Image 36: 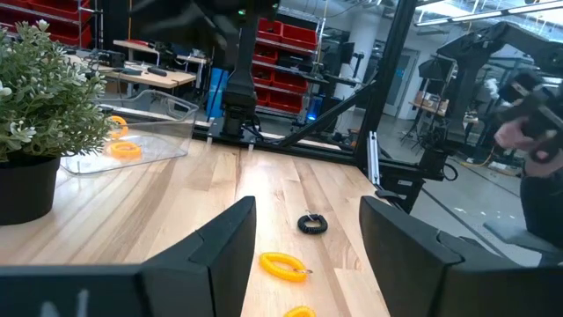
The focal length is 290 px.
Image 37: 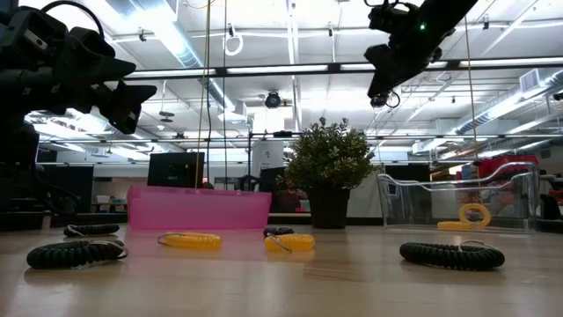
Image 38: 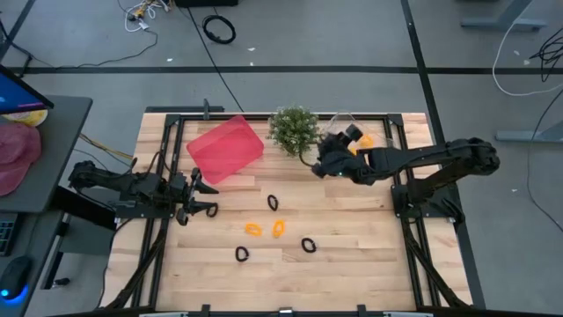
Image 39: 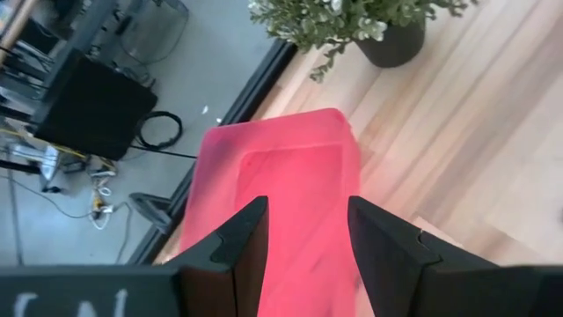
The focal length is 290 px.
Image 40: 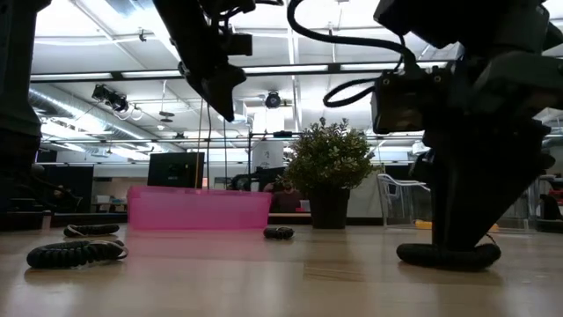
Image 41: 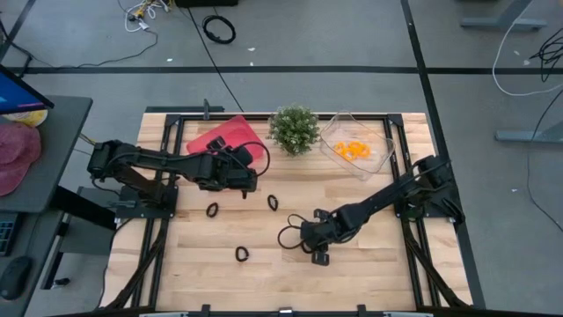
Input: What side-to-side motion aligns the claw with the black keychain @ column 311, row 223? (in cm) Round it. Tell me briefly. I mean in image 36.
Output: 3 cm to the right or so.
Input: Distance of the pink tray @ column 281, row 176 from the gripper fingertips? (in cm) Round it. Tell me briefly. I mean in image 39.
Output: Something like 25 cm.
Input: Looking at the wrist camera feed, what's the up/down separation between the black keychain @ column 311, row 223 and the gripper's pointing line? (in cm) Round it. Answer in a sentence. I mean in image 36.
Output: Go 20 cm down.
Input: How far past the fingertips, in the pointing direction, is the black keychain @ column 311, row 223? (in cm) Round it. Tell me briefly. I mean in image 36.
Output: About 31 cm.
